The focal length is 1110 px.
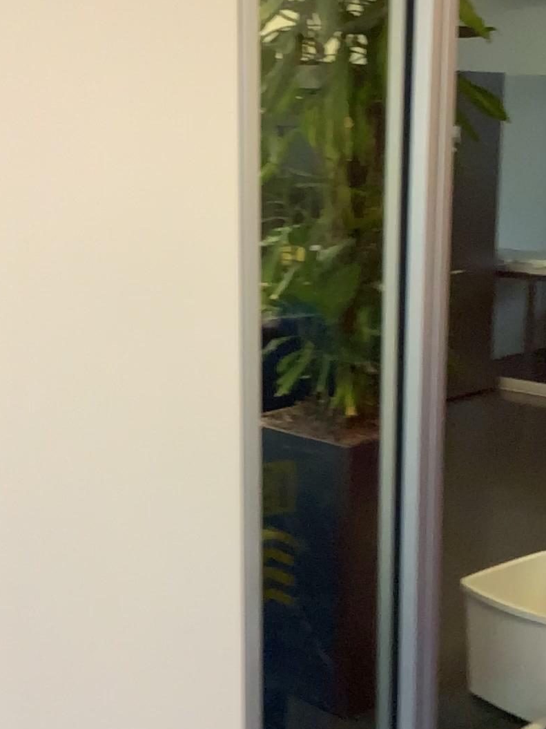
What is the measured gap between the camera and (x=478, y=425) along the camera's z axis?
2.69 metres

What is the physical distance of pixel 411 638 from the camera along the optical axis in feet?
7.04

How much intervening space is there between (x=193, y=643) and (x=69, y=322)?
57cm

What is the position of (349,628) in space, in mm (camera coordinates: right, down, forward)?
(187, 647, 2724)

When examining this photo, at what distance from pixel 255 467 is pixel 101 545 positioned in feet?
1.87

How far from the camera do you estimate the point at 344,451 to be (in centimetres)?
273

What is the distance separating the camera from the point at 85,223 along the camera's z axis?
4.87 feet

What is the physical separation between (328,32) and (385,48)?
603 millimetres

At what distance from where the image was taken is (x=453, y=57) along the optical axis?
2514 millimetres

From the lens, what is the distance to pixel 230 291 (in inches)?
65.8

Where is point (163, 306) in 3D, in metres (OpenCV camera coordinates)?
(-0.16, -0.08, 1.59)

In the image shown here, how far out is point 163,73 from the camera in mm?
1535

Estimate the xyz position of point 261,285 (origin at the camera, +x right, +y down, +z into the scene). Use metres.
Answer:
(-0.03, -0.18, 2.53)

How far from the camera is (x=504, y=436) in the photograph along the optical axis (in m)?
2.73

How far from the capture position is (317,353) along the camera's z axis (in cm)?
271
